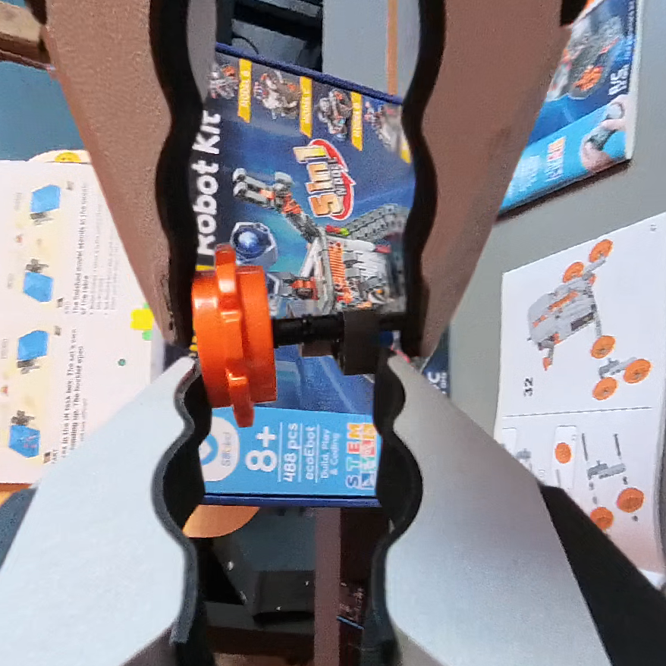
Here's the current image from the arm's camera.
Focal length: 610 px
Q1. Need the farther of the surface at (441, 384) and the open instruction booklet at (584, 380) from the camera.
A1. the surface at (441, 384)

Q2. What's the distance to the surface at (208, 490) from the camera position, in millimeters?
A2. 381 millimeters

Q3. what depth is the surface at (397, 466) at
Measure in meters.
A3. 0.100 meters

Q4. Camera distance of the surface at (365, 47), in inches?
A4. 28.3 inches

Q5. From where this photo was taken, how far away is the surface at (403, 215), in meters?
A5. 0.497 meters

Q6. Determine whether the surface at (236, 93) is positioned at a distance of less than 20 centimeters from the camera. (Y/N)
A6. N

